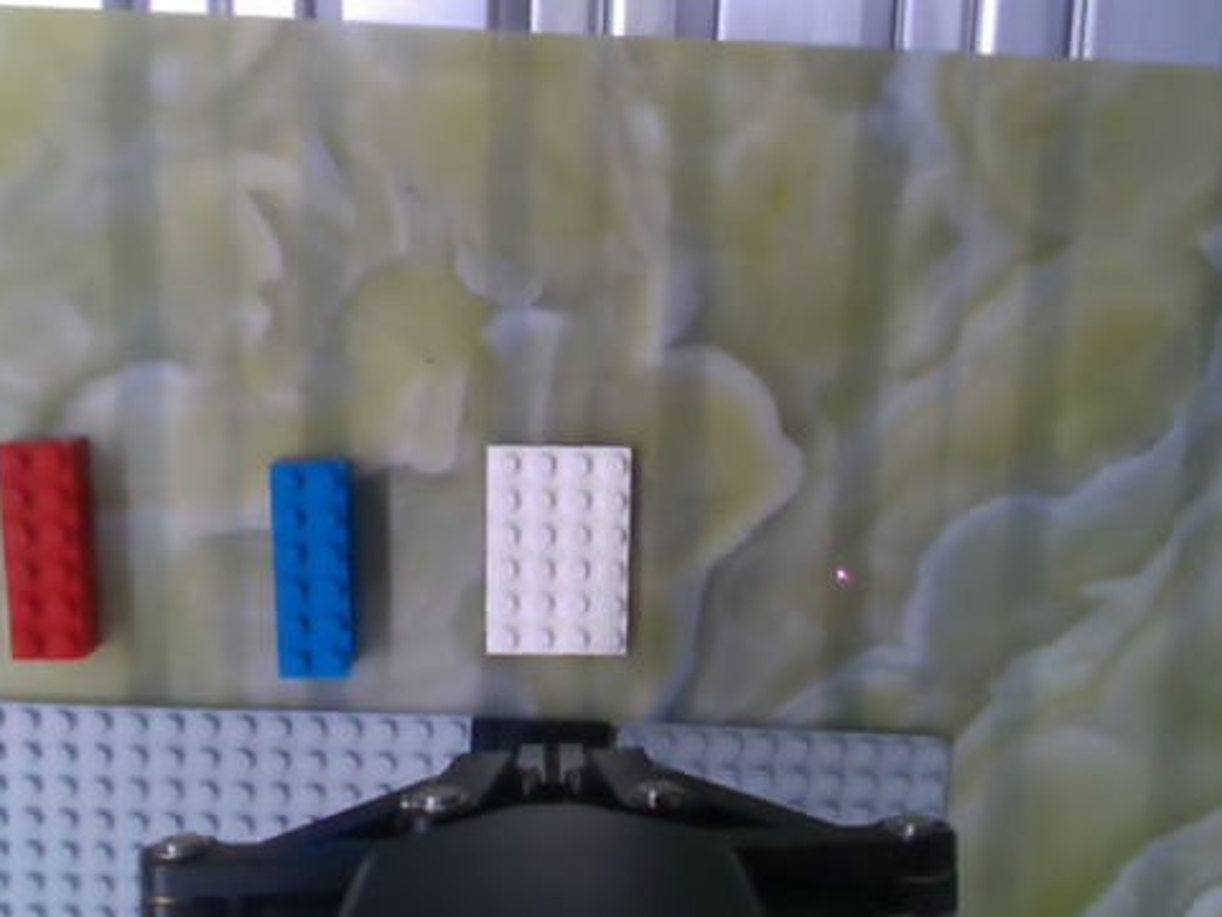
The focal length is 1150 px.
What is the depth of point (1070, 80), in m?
0.250
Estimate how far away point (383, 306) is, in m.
0.252
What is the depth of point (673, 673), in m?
0.268
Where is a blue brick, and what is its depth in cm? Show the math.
Location: (304, 482)
Opposite edges: (308, 461), (315, 675)
Size in pixels = √((315 − 308)² + (675 − 461)²) = 214 px
Actual size ≈ 4.8 cm
Depth = focal length × actual size / size in pixels = 1150 × 4.8 / 214 = 25.8 cm
